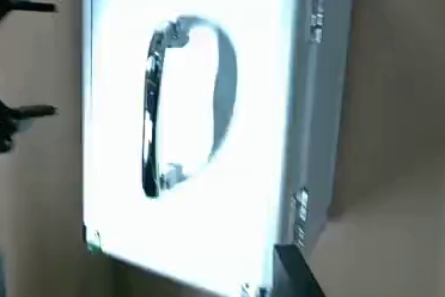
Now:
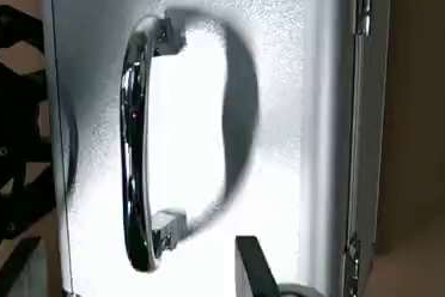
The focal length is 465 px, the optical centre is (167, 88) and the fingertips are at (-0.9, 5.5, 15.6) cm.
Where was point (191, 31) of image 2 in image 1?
[194, 33]
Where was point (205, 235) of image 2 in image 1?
[196, 181]
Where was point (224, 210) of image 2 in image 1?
[210, 164]
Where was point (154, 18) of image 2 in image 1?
[169, 22]
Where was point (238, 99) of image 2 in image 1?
[224, 84]
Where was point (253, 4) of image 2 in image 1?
[238, 16]
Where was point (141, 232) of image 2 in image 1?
[152, 171]
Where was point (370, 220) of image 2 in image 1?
[324, 183]
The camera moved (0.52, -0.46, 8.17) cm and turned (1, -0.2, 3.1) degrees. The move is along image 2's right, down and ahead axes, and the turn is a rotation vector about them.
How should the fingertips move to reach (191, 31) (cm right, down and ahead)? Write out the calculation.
Same point in image 1: (194, 33)
Lens distortion: small
Without the rotation = (194, 33) rotated by (-1, 0.2, -3.1) degrees = (193, 40)
Parallax in y = 40 - 31 = 9 px, too small to triangulate
Depth ≈ 20.3 cm
Right of the camera = (x - centre x) * depth / focal length = (191 - 167) * 20.3 / 465 = 1.0 cm
Down from the camera = (y - centre y) * depth / focal length = (31 - 88) * 20.3 / 465 = -2.5 cm
From the fingertips = (right, down, depth) - fingertips = (1.0, -2.5, 20.3) - (-0.9, 5.5, 15.6) = (1.9, -8.0, 4.7) cm
If I closed now, would that point be between the fingertips? no
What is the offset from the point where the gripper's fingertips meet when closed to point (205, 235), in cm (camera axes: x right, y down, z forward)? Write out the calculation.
Same point in image 1: (196, 181)
Lens distortion: small
Without the rotation = (196, 181) rotated by (-1, 0.2, -3.1) degrees = (203, 188)
Parallax in y = 188 - 235 = -47 px
Pixels from centre = 188 - 88 = 100 px
Depth = (focal length * move down - pixels from centre * move ahead) / parallax = (465 * (-0.46) - 100 * 8.17) / (-47) = (-213.9 - 817) / (-47) = -1030.9 / (-47) = 21.9 cm
Right of the camera = (x - centre x) * depth / focal length = (205 - 167) * 21.9 / 465 = 1.8 cm
Down from the camera = (y - centre y) * depth / focal length = (235 - 88) * 21.9 / 465 = 6.9 cm
From the fingertips = (right, down, depth) - fingertips = (1.8, 6.9, 21.9) - (-0.9, 5.5, 15.6) = (2.7, 1.4, 6.3) cm
If I closed now, would that point be between the fingertips? no
